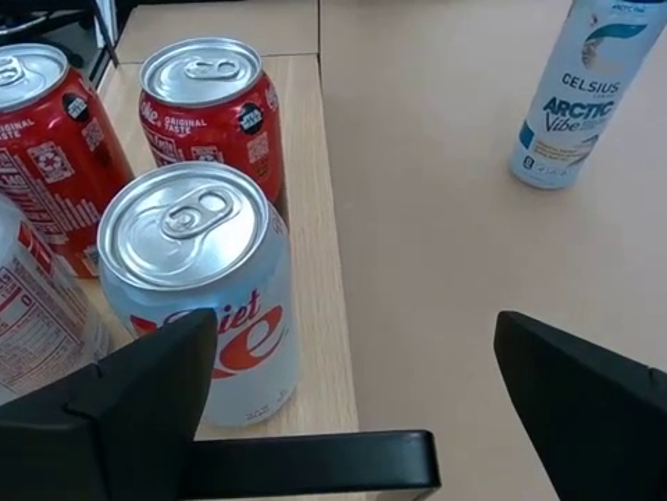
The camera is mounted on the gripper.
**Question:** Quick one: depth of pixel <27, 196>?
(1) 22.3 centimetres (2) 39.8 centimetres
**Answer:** (1) 22.3 centimetres

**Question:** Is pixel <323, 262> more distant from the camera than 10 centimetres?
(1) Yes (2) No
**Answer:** (1) Yes

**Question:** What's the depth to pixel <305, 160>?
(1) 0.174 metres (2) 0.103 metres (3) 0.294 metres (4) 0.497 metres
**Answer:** (3) 0.294 metres

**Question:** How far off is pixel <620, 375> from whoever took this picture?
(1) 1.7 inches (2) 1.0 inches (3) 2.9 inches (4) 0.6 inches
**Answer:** (3) 2.9 inches

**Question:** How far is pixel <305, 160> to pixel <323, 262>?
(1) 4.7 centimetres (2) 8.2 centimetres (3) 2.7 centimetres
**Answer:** (2) 8.2 centimetres

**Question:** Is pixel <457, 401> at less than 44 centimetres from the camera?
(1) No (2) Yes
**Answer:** (2) Yes

